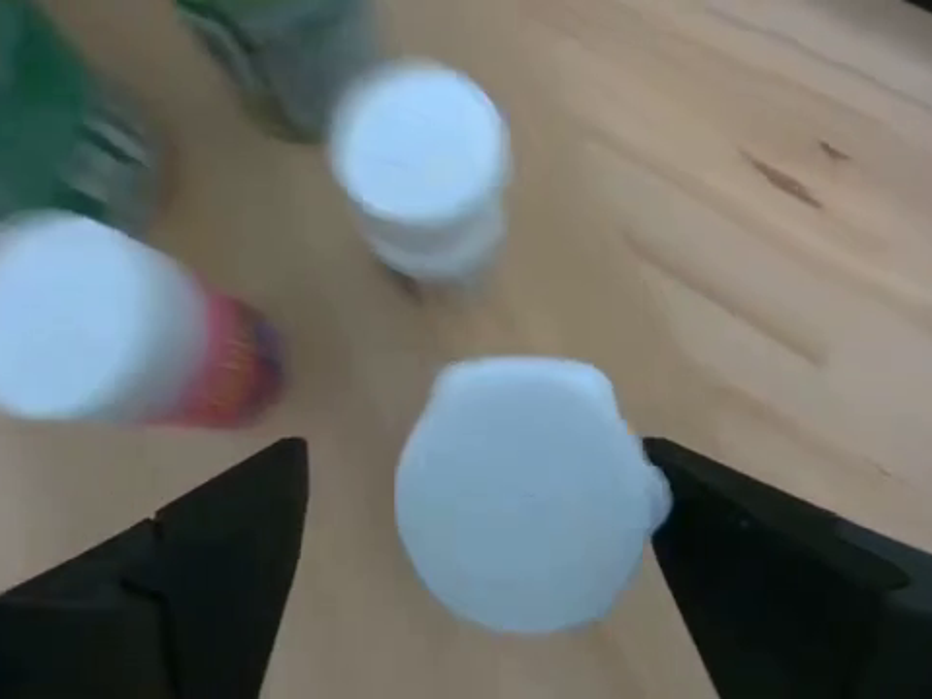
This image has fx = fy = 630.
### If a tag for the gripper must sit beside it facing away from the white cap located at (x=78, y=307), should it go on the gripper's left or right side?
right

### Suppose a gust pushed the white cap located at (x=78, y=307) rightward in the camera's view. Would that bring it nearer to the white bottle located at (x=418, y=133) side to side?
yes

### A caption banner slides in from one edge of the photo. From which edge, top or bottom, must it come to cover the white cap located at (x=78, y=307) before the white bottle located at (x=418, y=133)?
bottom

### In pixel coordinates with the origin at the top-left and y increasing downward, which has the larger y value: the white bottle located at (x=418, y=133) or the white cap located at (x=78, y=307)?
the white cap

